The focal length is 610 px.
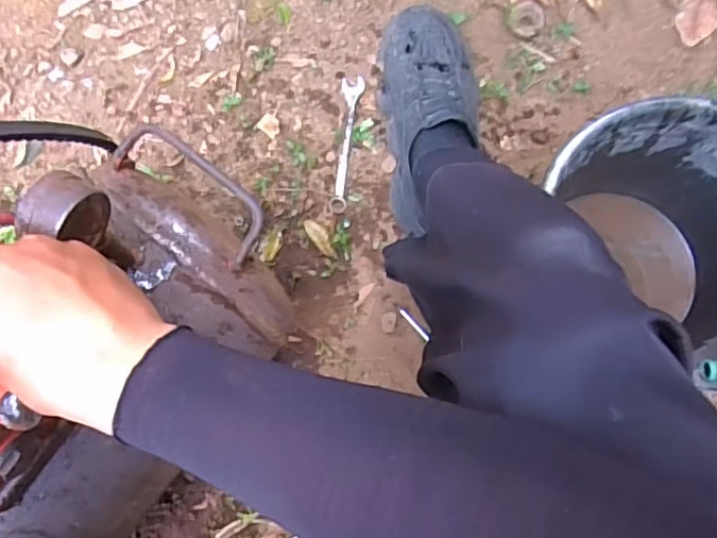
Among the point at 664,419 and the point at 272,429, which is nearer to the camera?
the point at 272,429

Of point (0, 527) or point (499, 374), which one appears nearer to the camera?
point (499, 374)

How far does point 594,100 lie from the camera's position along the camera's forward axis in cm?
78.9

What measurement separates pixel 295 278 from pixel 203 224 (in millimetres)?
282

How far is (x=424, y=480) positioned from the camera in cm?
22.5

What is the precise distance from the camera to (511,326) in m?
0.305

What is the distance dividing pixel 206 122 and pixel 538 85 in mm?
422

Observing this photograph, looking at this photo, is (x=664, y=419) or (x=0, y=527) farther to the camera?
(x=0, y=527)

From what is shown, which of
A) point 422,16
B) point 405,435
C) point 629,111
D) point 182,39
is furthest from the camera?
point 182,39

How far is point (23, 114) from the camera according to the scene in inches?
30.27

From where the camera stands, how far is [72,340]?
0.267 meters

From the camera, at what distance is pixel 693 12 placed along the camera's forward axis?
2.581ft

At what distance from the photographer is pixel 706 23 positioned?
0.785 metres

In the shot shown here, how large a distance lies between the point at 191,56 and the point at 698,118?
583 mm

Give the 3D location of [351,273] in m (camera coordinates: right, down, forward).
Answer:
(-0.010, 0.006, 0.759)

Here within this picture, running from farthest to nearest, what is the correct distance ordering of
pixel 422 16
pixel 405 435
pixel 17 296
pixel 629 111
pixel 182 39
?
pixel 182 39, pixel 422 16, pixel 629 111, pixel 17 296, pixel 405 435

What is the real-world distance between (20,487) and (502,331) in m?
0.359

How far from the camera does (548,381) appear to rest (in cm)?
28.5

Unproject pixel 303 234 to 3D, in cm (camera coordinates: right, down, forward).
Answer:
(-6.9, -4.3, 75.7)

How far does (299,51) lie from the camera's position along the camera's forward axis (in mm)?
792

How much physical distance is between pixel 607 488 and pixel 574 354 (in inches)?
2.92

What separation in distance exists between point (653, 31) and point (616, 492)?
74.4 cm

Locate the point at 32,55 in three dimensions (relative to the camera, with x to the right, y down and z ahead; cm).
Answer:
(-43.0, -28.1, 77.8)
